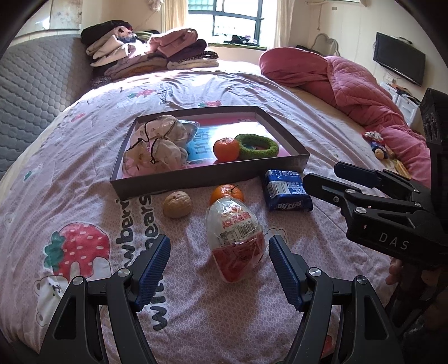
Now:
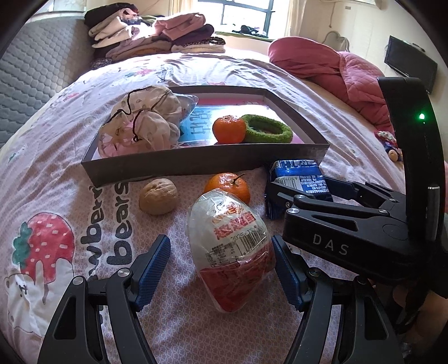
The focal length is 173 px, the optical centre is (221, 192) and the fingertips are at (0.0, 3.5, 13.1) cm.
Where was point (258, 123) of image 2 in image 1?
[250, 141]
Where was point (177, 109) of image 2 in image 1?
[184, 135]
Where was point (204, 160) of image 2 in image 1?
[209, 175]
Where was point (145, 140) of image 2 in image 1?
[161, 162]
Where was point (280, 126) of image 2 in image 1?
[268, 142]
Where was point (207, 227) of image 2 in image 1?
[218, 220]
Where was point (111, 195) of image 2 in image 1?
[137, 206]
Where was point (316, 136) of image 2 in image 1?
[299, 147]
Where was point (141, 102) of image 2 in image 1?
[155, 130]
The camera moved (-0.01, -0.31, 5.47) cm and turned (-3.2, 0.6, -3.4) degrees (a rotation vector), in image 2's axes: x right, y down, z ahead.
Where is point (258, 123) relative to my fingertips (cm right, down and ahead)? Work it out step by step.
Match in image 1: (250, 141)
Lens distortion: small
With the camera's turn undone = (250, 141) rotated by (3.2, -0.6, 3.4) degrees = (252, 132)
Parallax in y = 132 − 123 = 9 px, too small to triangulate
Estimated depth ≈ 24.0 cm
Right of the camera ≈ 5.5 cm
Down from the camera ≈ -10.2 cm
From the fingertips = (right, down, depth) − fingertips = (5.5, -10.2, 24.0) − (0.0, 3.5, 13.1) = (5.5, -13.7, 10.9) cm
Between the fingers? no
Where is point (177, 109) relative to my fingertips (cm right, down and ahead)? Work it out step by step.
Match in image 1: (184, 135)
Lens distortion: too large to triangulate
Estimated depth ≈ 18.7 cm
Right of the camera ≈ -5.2 cm
Down from the camera ≈ -9.9 cm
From the fingertips = (right, down, depth) − fingertips = (-5.2, -9.9, 18.7) − (0.0, 3.5, 13.1) = (-5.2, -13.4, 5.6) cm
Between the fingers? no
